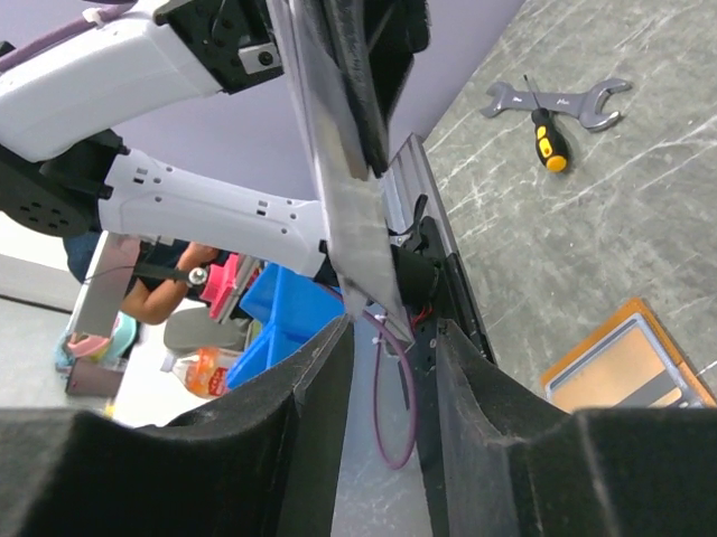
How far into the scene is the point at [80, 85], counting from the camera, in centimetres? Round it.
roughly 32 cm
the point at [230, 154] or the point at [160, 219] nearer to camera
the point at [160, 219]
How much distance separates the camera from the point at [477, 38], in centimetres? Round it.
roughly 64 cm
